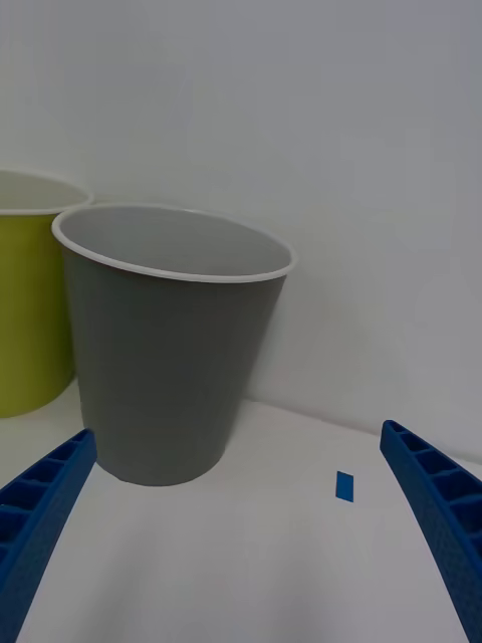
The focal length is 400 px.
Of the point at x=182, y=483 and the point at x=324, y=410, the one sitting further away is the point at x=324, y=410.
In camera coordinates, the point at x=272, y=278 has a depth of 29.6 cm.
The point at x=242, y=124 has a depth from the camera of 38.6 cm.
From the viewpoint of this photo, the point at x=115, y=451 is 36.8 cm away.
